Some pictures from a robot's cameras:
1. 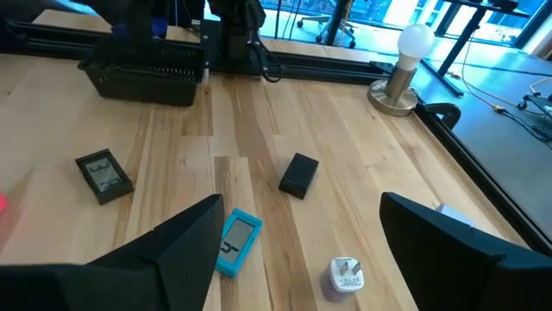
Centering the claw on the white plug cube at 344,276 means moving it 4.7 centimeters right and 13.8 centimeters down.
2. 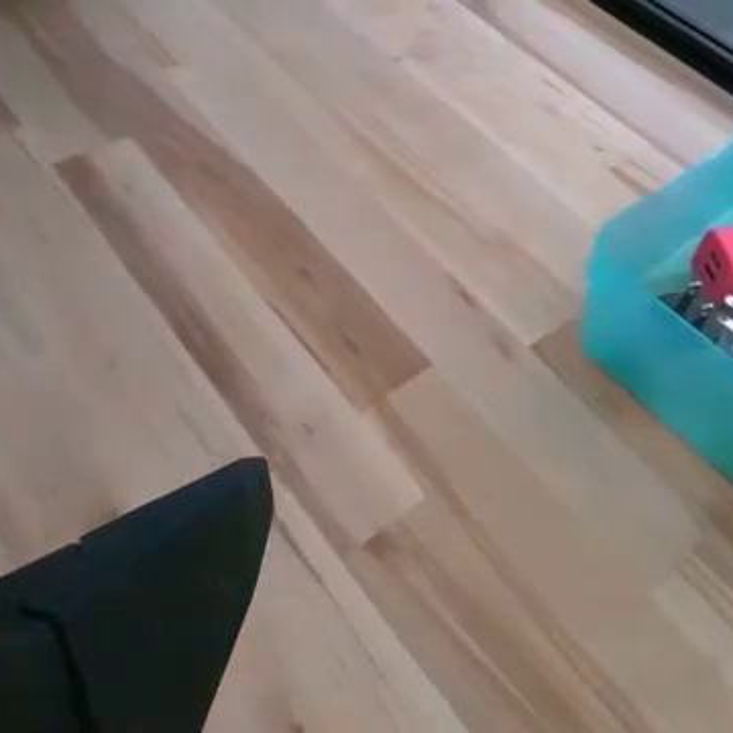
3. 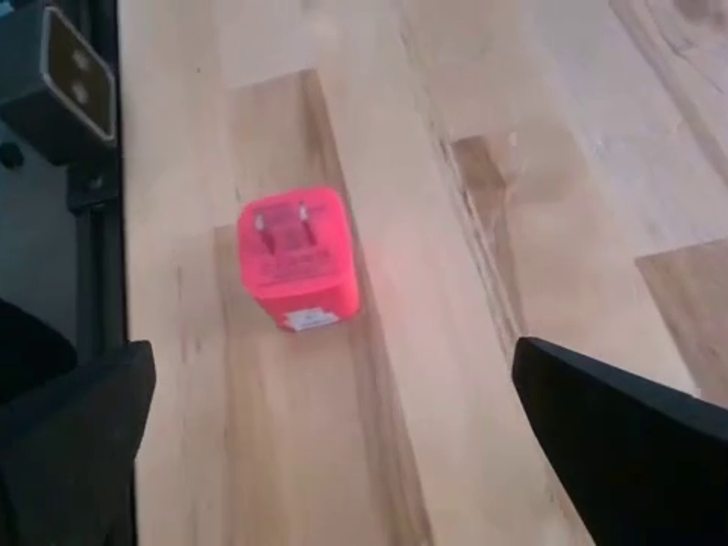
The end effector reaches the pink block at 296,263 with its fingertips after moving 1.1 centimeters left, 0.7 centimeters up and 4.1 centimeters forward.
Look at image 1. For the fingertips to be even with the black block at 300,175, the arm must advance 23.1 centimeters.
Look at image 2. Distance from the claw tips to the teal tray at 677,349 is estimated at 18.2 centimeters.
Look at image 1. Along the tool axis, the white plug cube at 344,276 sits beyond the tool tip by 10.5 centimeters.
